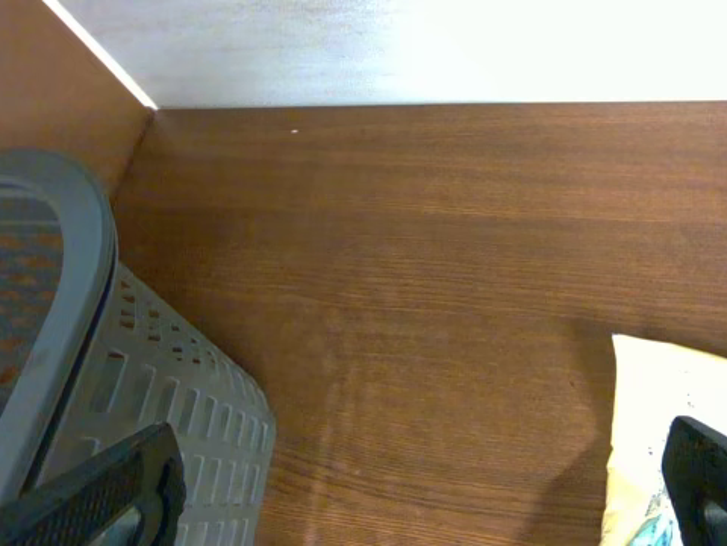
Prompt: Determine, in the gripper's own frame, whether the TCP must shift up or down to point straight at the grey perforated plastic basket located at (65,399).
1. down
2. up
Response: 1.

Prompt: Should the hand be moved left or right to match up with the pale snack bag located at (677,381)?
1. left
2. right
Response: 2.

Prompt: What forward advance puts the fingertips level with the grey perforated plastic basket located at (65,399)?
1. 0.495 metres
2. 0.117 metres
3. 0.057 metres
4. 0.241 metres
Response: 3.

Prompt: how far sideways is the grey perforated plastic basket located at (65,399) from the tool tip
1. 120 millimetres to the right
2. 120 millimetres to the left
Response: 2.

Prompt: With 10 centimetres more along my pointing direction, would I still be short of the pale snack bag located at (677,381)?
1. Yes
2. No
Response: 1.

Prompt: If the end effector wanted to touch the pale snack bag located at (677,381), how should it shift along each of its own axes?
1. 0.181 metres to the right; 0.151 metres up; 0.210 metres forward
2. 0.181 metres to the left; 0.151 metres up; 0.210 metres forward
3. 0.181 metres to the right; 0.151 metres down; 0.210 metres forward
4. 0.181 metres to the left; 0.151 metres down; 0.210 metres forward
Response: 3.

